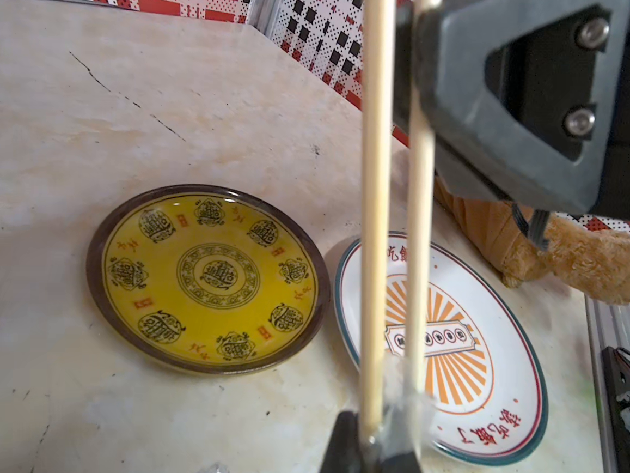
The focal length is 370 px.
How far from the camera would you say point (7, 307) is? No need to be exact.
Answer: 212 mm
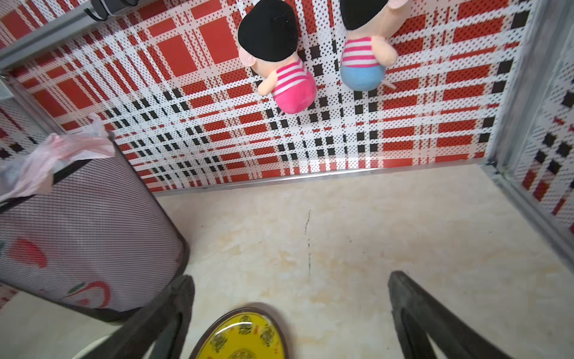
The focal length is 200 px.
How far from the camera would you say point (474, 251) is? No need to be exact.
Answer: 304 mm
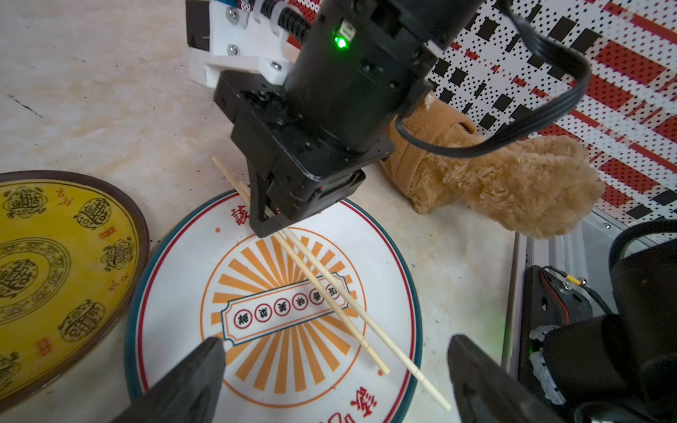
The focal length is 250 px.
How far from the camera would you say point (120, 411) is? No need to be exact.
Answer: 146 mm
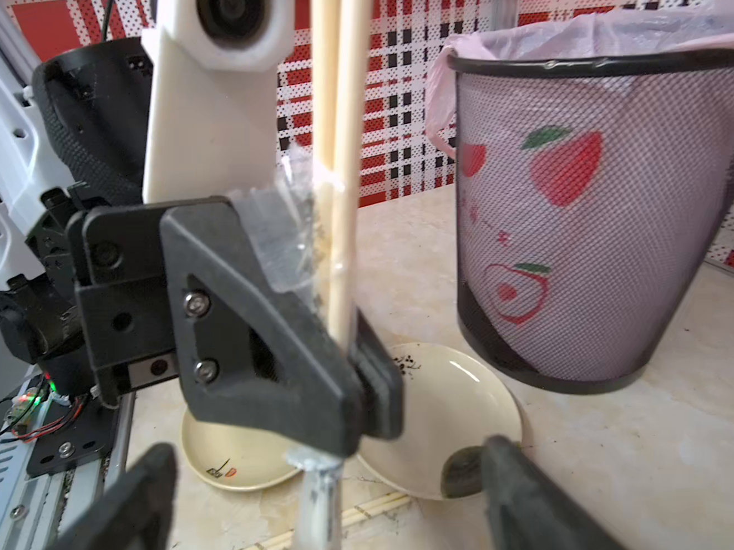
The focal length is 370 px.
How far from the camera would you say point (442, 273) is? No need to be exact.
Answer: 552 mm
